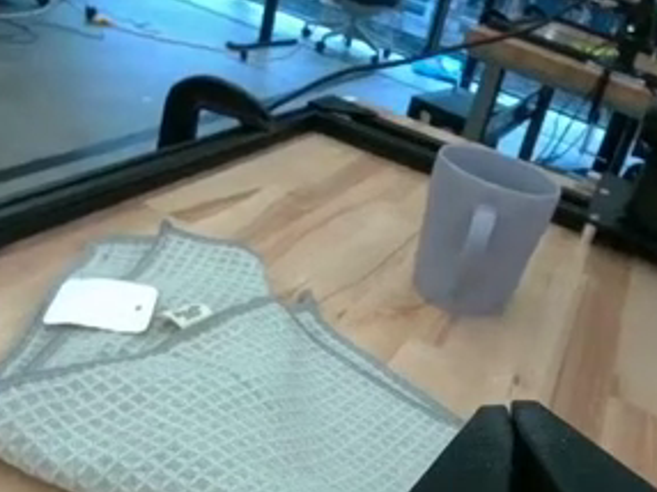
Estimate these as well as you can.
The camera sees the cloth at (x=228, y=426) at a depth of 12.3 in.
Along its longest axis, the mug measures 4.7 in.
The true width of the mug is 3.0 in.
